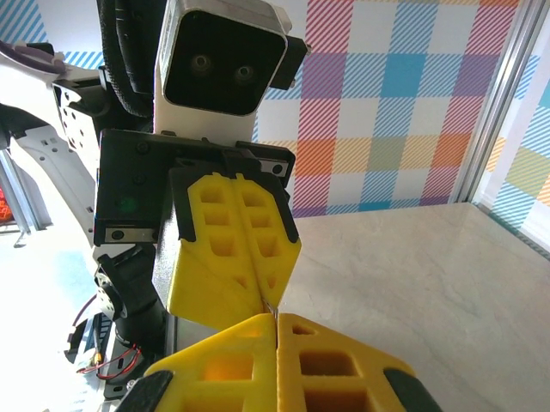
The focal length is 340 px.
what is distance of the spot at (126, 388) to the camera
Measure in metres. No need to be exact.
0.41 metres
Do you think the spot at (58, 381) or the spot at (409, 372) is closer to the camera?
The spot at (409, 372)
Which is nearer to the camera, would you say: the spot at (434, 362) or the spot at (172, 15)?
The spot at (172, 15)
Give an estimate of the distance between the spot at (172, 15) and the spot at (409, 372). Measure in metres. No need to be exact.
0.13 metres
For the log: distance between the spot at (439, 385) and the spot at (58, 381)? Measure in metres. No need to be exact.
0.49 metres
